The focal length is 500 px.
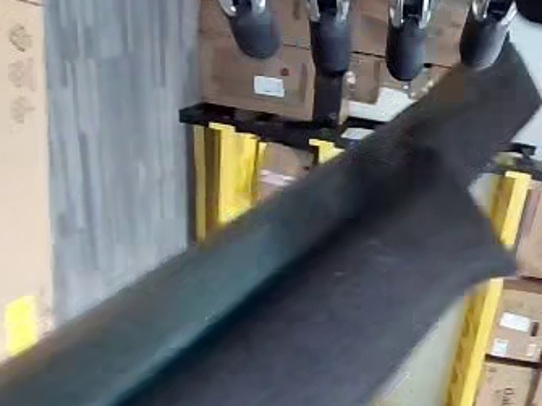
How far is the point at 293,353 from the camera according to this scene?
3.64 inches

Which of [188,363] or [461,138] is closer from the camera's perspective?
[188,363]

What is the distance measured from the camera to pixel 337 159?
0.432 feet

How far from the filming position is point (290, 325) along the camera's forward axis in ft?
0.309

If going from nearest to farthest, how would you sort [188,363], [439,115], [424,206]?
1. [188,363]
2. [424,206]
3. [439,115]

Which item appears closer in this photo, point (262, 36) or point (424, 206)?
point (424, 206)

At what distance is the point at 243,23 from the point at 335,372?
0.314 feet

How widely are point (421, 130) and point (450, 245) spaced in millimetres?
38

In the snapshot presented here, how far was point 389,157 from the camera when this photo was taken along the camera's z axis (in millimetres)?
128

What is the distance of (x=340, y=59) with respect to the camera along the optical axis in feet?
0.632

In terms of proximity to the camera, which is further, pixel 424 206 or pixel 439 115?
pixel 439 115

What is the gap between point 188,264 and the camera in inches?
4.14

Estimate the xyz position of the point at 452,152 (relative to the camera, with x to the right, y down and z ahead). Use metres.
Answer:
(0.049, -0.014, 0.131)

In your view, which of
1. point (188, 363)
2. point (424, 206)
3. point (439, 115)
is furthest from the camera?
point (439, 115)

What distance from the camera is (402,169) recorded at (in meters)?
0.123

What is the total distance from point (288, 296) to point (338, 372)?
0.017 m

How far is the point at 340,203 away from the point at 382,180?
0.013 metres

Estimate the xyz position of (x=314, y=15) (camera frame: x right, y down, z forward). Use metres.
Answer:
(0.015, -0.061, 0.167)

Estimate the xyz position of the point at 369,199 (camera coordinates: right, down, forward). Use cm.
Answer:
(2.3, -0.1, 11.6)

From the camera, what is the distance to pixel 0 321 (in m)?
0.491

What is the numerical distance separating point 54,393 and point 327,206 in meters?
0.062

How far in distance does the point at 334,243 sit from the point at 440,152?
0.044 metres

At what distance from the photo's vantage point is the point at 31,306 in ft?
1.737
